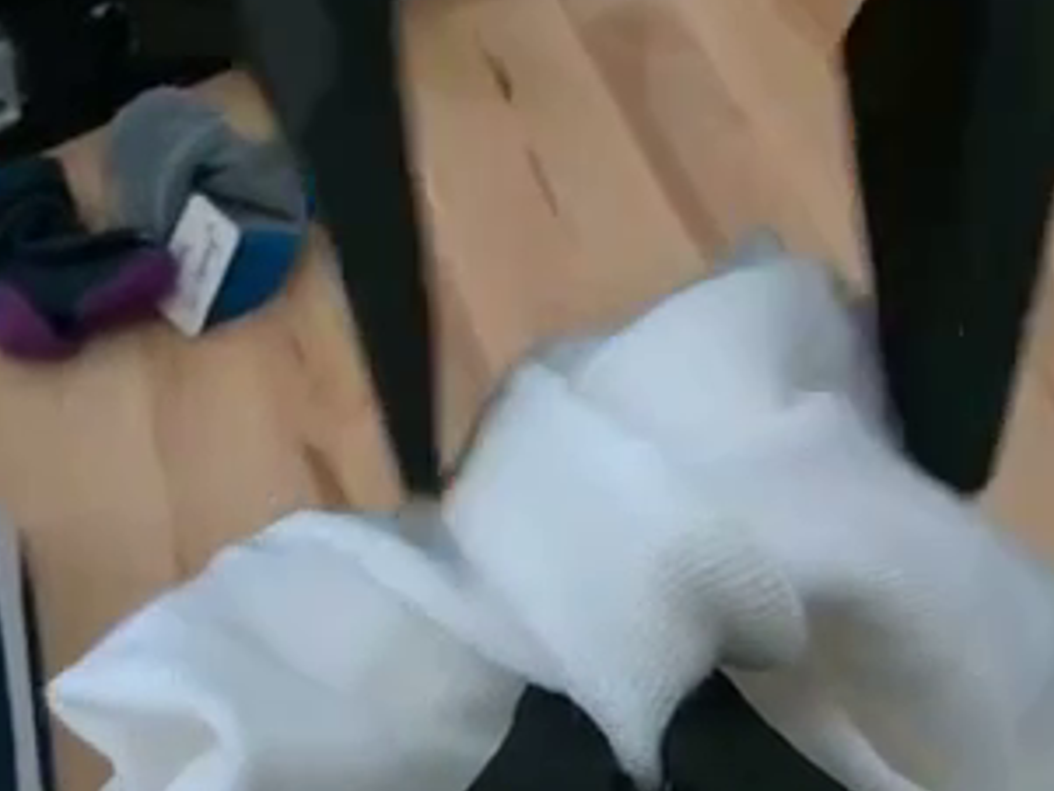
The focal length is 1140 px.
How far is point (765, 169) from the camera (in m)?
0.44
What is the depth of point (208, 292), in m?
0.46
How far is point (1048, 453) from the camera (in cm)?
35.7
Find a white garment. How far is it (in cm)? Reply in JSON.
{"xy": [688, 530], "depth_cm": 10.2}
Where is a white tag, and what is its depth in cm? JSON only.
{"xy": [204, 239], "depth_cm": 46.0}
